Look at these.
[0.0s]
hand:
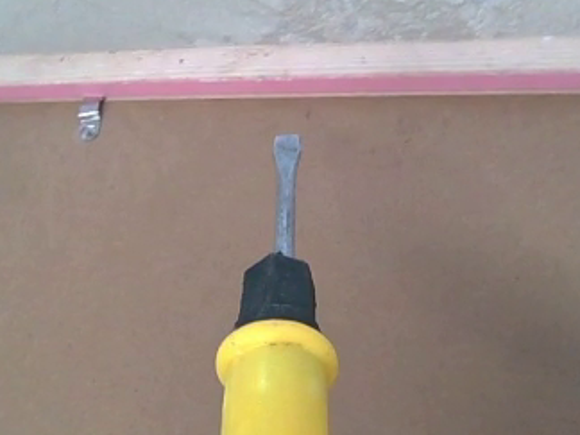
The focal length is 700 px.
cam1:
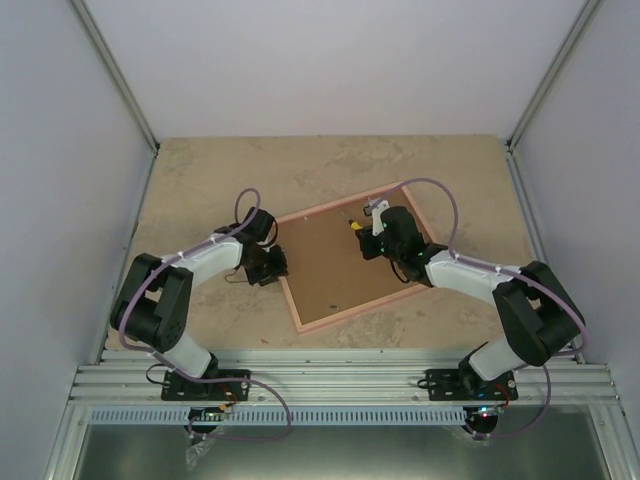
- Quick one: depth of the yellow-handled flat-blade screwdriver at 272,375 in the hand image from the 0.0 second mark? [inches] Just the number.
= 3.9
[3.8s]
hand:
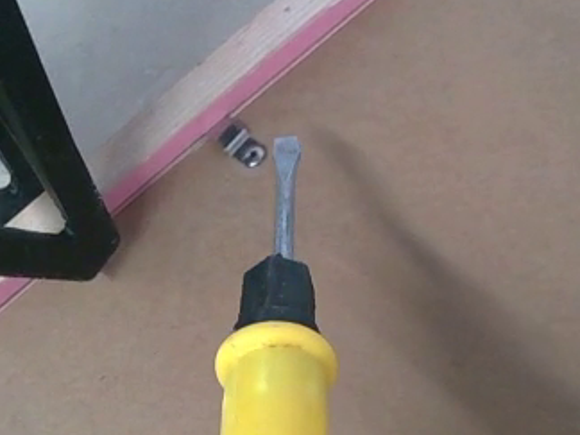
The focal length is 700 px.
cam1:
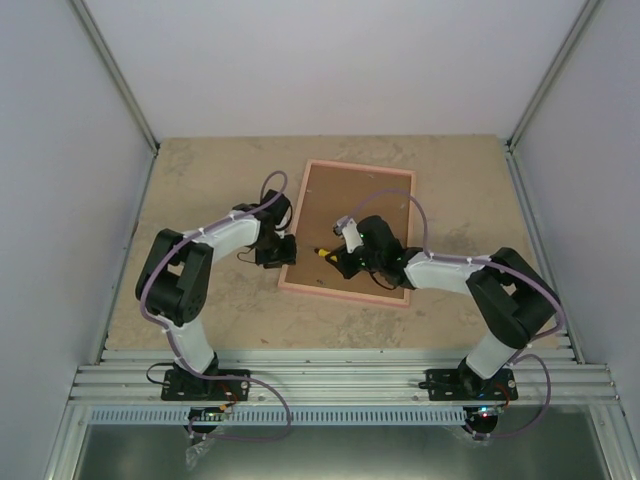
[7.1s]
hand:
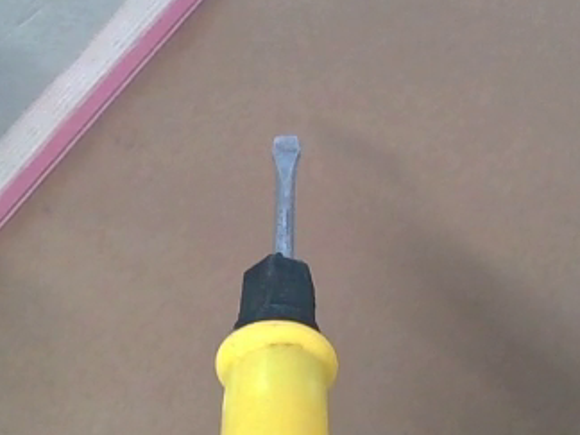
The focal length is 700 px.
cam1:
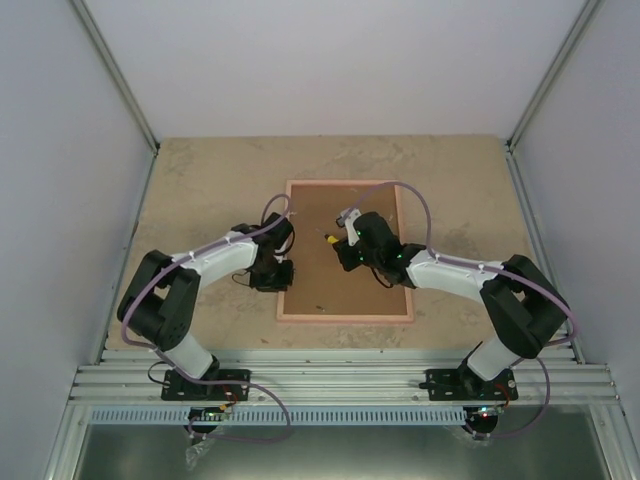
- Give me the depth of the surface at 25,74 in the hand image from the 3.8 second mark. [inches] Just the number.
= 5.5
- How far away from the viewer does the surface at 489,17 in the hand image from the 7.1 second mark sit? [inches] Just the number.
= 8.8
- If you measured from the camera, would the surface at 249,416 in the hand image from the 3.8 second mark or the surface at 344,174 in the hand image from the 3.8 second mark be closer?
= surface at 249,416 in the hand image from the 3.8 second mark
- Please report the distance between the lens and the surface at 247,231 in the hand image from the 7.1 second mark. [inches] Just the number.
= 7.9
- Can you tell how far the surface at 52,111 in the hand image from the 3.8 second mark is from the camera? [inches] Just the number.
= 5.8
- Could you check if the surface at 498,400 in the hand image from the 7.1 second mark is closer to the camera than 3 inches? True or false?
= False.
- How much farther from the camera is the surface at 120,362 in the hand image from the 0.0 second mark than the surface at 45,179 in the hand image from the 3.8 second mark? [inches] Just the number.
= 1.8
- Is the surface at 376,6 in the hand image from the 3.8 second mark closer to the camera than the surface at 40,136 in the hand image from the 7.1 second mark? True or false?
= True.
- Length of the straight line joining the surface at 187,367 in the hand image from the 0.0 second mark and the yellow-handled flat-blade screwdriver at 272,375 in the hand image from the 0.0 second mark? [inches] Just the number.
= 4.1
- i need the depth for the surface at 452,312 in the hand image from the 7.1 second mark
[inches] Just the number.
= 7.1
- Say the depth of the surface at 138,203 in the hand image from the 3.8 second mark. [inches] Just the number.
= 7.7
